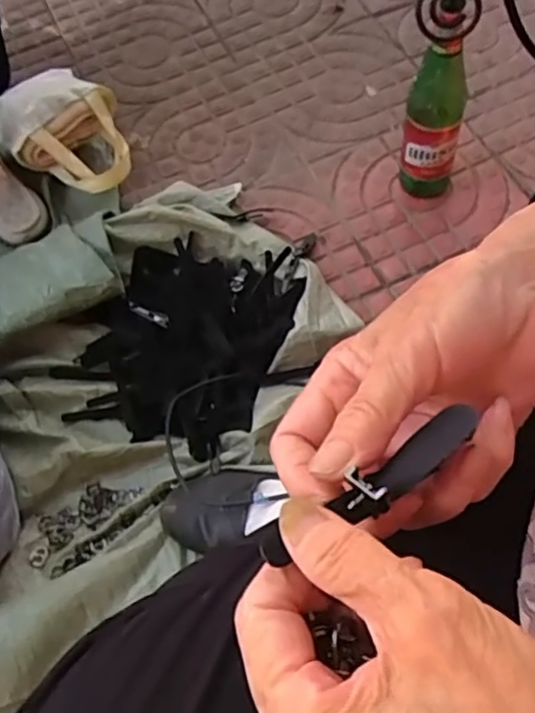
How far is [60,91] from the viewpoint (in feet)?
2.964

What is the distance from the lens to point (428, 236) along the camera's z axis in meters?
0.873

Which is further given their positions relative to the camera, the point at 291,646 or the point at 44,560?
the point at 44,560

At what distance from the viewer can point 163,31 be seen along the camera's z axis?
1.082 meters

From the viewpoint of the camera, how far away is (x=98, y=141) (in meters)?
0.948

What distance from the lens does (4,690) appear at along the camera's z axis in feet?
1.994

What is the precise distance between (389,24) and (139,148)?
471mm

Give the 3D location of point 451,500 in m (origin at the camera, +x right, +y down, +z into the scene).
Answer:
(0.067, 0.053, 0.238)

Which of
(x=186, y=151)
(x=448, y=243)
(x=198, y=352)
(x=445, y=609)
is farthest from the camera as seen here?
(x=186, y=151)

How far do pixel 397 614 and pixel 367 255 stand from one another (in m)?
0.733

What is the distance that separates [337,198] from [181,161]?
24.3cm

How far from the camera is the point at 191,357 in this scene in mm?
774

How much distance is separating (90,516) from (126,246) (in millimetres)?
346

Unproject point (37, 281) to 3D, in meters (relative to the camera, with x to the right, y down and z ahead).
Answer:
(-0.283, -0.092, 0.788)

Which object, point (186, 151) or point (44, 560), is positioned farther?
point (186, 151)

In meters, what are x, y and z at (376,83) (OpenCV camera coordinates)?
(0.170, -0.427, 1.007)

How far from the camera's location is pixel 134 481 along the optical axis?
0.734m

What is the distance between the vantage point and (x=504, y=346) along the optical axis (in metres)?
0.251

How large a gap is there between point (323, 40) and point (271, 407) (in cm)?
66.6

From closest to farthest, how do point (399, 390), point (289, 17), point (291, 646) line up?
point (291, 646) → point (399, 390) → point (289, 17)

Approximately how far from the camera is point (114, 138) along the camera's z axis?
910 mm

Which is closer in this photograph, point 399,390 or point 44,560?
point 399,390

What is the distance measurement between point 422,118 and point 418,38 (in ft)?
1.038
